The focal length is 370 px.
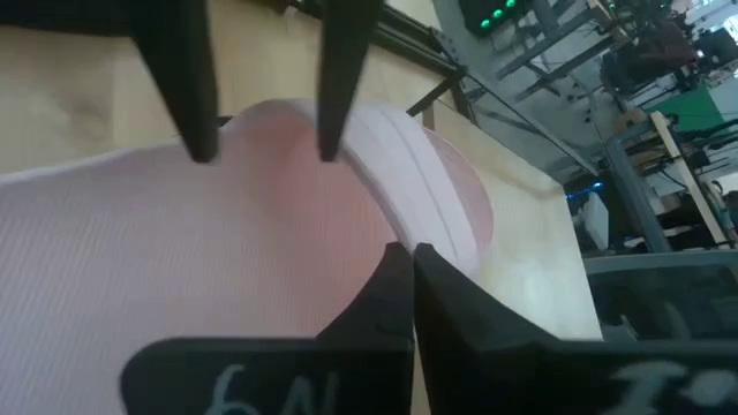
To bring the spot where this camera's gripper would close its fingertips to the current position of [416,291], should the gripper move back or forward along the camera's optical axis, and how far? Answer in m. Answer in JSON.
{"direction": "back", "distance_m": 0.023}

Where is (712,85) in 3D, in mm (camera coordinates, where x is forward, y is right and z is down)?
(3396, 3149, -1098)

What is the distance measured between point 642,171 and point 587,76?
4.313ft

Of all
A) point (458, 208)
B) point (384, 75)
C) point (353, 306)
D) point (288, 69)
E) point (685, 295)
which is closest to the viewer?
point (353, 306)

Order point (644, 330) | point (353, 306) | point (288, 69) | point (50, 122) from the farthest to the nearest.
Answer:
1. point (644, 330)
2. point (288, 69)
3. point (50, 122)
4. point (353, 306)

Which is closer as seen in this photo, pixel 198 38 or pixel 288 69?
pixel 198 38

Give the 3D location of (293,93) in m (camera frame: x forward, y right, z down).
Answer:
(0.396, -0.079, -0.119)

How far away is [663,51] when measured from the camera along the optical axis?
10.811 ft

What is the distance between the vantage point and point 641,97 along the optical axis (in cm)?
356.4

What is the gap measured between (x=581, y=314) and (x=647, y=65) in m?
4.141

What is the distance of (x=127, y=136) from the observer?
27.1cm

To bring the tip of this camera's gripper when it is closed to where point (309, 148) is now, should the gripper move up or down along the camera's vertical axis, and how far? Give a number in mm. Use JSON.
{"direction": "up", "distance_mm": 40}

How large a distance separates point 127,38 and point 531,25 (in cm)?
365.1

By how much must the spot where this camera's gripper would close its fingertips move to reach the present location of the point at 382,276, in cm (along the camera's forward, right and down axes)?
(-2.7, -0.7, -0.3)

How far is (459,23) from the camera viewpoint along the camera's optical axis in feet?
10.383

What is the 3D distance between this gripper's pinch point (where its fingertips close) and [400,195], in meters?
0.024

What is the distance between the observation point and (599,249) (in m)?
1.190

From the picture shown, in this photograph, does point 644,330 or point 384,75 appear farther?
point 644,330

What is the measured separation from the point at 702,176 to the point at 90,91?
10.059ft

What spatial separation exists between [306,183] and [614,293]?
1359 mm

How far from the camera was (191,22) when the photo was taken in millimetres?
73

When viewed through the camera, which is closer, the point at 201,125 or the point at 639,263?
the point at 201,125

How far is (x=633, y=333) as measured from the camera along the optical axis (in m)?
1.214

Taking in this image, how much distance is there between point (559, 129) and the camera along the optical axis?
3.321 m

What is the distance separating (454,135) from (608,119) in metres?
4.050

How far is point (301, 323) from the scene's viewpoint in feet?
0.486

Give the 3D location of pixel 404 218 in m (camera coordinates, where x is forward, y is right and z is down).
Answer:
(0.117, 0.011, 0.004)
